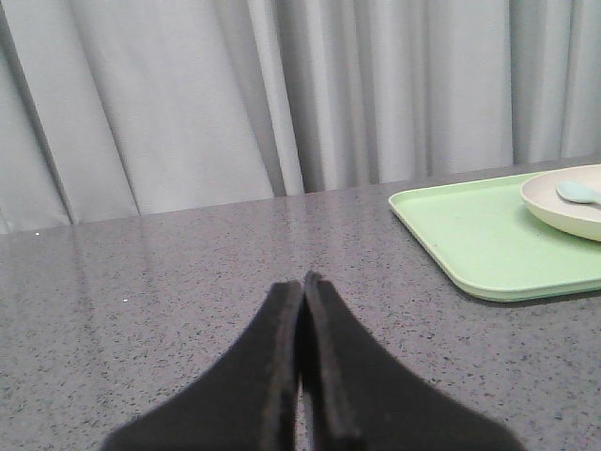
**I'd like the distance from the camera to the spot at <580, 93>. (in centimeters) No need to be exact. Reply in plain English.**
Approximately 64cm.

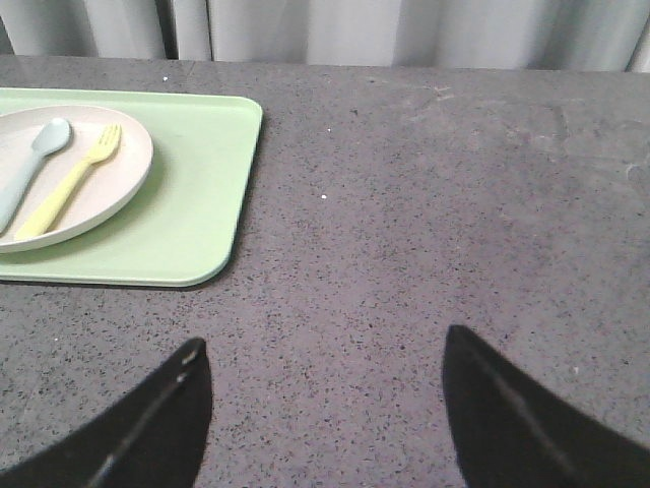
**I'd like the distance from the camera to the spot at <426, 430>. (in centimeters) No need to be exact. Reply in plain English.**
Approximately 30cm.

